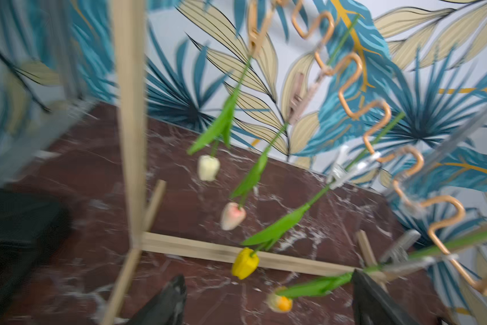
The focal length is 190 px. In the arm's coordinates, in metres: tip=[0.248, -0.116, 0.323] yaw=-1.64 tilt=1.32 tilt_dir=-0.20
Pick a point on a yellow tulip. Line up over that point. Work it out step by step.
Yellow tulip: at (240, 270)
Going straight down, the gripper lands: below the picture
Gap right in the picture ≈ 0.065 m
Gap up in the picture ≈ 0.096 m
Picture right, in the arm's axes = (cos(yaw), sin(yaw)) = (cos(-1.64), sin(-1.64)) = (-0.069, -0.998)
Picture up, in the arm's axes = (-sin(yaw), cos(yaw)) = (0.998, -0.069)
Move = gap right · picture right + gap up · picture up = 0.065 · (-0.069, -0.998) + 0.096 · (0.998, -0.069) = (0.091, -0.071) m
Target = tip + move = (0.248, -0.116) + (0.091, -0.071) = (0.339, -0.187) m
Distance to move = √(0.091² + (-0.071)²) = 0.115 m
Lined up already (within 0.02 m)? 0.115 ≥ 0.02, so no
